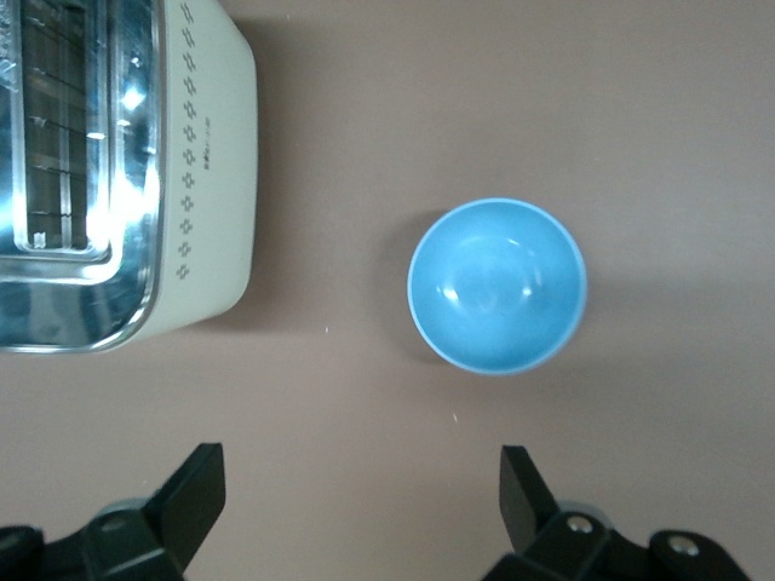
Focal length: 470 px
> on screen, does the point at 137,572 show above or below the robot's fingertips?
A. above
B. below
B
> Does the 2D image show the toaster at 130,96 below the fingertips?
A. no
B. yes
A
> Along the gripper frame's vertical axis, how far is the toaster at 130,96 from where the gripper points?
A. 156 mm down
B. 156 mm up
B
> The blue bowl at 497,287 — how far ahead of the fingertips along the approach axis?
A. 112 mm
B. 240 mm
B
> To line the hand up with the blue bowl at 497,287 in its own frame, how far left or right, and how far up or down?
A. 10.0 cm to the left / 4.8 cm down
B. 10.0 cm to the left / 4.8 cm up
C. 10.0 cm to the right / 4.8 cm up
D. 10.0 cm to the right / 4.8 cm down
C
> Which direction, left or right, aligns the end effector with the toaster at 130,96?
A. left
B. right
A
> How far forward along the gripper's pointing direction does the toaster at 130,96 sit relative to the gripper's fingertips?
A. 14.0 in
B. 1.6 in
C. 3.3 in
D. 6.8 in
C
